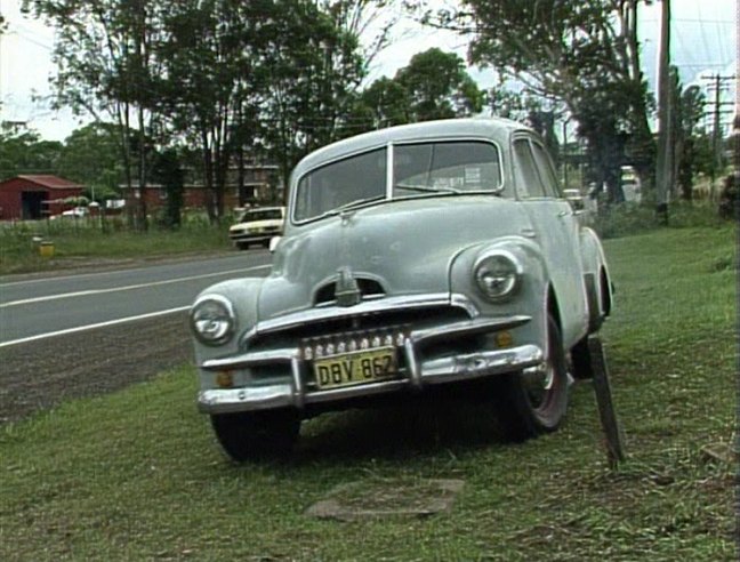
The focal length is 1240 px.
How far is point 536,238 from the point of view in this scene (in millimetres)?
6652

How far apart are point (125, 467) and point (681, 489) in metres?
3.12

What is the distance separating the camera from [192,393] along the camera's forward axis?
898 centimetres

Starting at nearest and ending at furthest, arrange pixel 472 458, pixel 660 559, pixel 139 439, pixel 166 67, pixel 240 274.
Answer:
1. pixel 660 559
2. pixel 472 458
3. pixel 139 439
4. pixel 240 274
5. pixel 166 67

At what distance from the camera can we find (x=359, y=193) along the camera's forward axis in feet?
24.0

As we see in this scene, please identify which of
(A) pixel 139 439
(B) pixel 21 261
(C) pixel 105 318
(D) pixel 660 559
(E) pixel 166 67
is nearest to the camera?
(D) pixel 660 559

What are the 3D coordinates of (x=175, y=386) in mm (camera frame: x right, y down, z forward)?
(-1497, 812, 9531)

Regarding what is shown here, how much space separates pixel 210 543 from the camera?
16.0 ft

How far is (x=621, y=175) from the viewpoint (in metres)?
41.1

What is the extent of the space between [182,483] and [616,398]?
257 cm

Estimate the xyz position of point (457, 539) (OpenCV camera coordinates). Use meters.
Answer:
(0.32, 0.95, 4.55)

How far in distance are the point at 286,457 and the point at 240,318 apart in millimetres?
841

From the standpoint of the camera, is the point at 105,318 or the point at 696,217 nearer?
the point at 105,318

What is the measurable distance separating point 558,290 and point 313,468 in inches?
64.2

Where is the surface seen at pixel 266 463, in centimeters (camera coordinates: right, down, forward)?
(-53, 93, 633)

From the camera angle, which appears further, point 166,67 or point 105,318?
point 166,67

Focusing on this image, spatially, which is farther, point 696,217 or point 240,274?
point 696,217

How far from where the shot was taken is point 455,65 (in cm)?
7394

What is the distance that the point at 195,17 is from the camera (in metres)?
47.5

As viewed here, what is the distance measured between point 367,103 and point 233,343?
52531 mm

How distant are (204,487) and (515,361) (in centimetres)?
158

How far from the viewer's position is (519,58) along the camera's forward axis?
4209 cm

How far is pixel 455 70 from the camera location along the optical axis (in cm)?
7406
